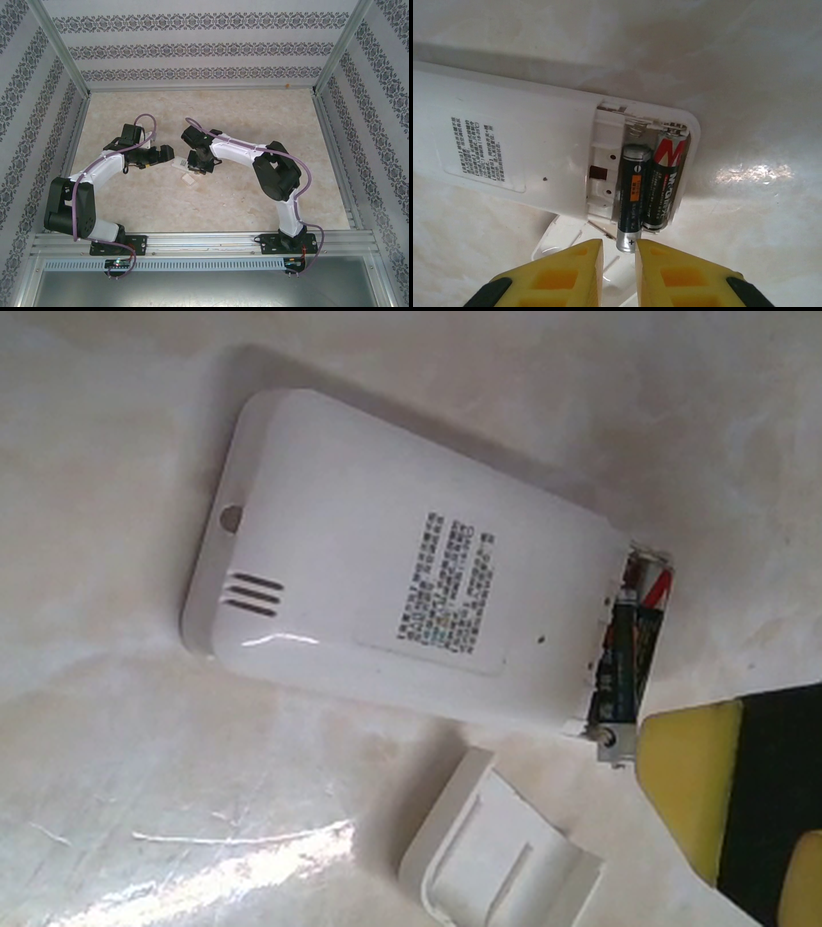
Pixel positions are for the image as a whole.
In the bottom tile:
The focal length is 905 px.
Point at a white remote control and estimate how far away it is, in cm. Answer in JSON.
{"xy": [390, 569], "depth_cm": 17.2}
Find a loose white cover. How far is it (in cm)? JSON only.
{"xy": [509, 861], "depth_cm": 22.2}
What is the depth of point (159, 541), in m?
0.164
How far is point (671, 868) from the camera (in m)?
0.261
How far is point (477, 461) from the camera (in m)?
0.206
